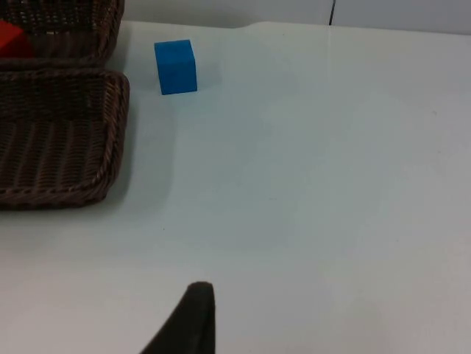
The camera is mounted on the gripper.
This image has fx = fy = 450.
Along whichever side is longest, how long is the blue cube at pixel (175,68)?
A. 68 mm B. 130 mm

A

